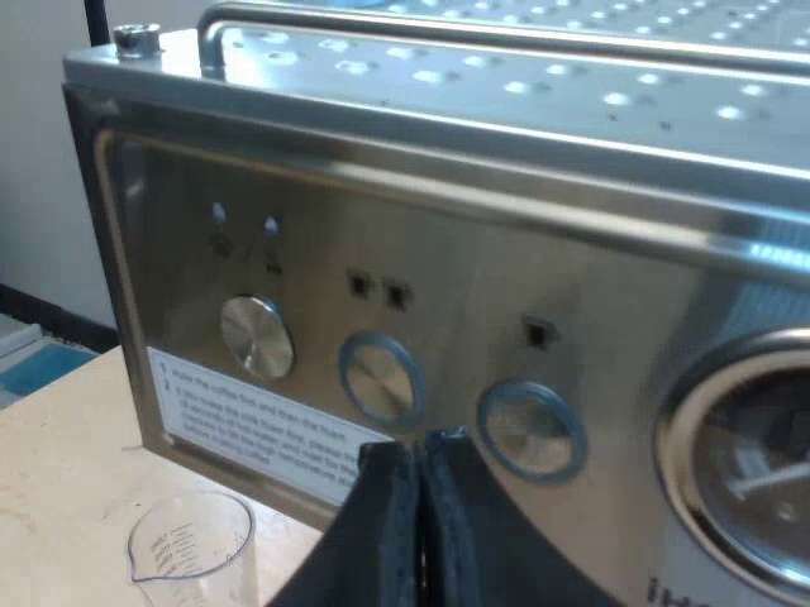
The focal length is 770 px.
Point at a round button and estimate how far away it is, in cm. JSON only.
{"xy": [255, 331], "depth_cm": 15.8}
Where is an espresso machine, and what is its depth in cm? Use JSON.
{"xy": [494, 234], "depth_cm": 12.1}
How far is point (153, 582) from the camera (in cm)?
30.9
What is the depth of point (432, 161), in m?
0.12
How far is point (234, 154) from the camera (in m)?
0.14
